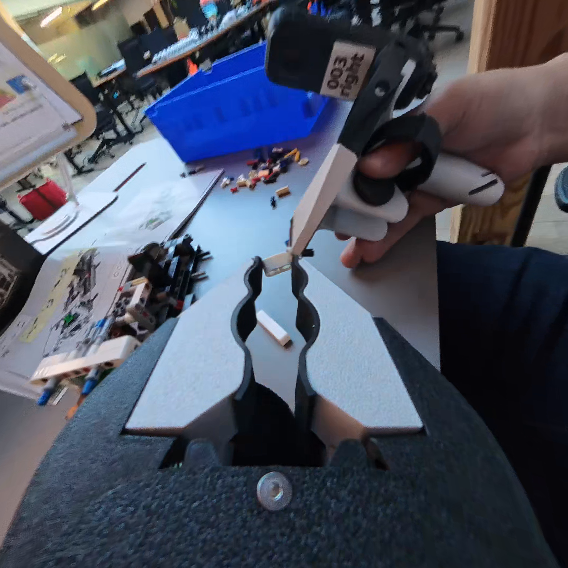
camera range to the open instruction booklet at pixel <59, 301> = 34 centimetres
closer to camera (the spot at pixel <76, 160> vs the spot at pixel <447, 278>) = the spot at pixel <447, 278>
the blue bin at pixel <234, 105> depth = 44 centimetres
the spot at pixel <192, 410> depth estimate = 7 centimetres
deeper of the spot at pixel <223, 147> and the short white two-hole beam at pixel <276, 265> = the spot at pixel <223, 147>
